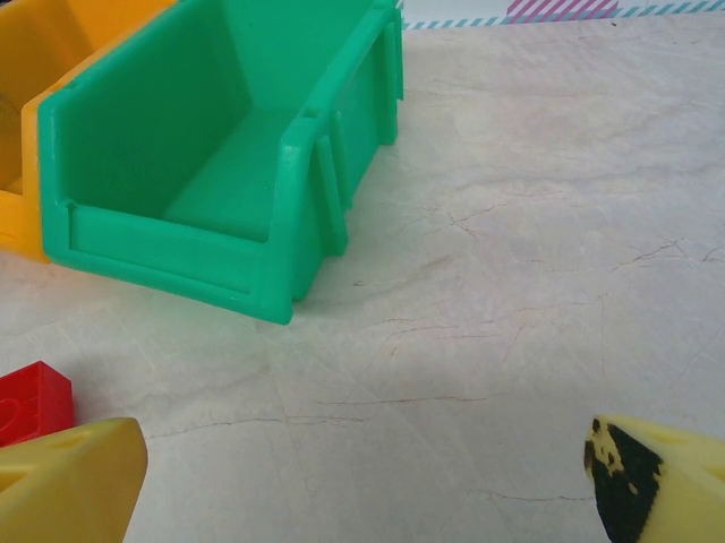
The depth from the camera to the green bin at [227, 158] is 27.0 cm.
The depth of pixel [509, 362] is 17.4 cm.
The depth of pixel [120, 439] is 8.5 cm.
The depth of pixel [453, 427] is 16.1 cm.
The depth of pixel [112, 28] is 29.0 cm.
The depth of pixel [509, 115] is 27.3 cm.
